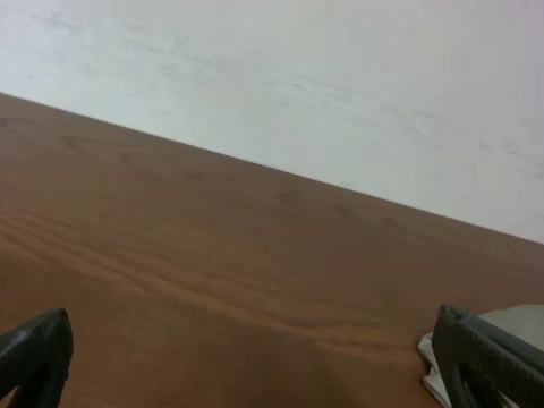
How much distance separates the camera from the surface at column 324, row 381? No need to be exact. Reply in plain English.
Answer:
The surface at column 324, row 381 is at a depth of 30 cm.
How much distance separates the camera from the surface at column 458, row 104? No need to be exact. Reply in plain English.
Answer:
The surface at column 458, row 104 is at a depth of 55 cm.
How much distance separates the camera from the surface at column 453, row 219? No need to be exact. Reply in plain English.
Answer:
The surface at column 453, row 219 is at a depth of 63 cm.
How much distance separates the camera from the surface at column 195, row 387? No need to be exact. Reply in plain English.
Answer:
The surface at column 195, row 387 is at a depth of 26 cm.
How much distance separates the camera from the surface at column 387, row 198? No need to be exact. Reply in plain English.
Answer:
The surface at column 387, row 198 is at a depth of 63 cm.
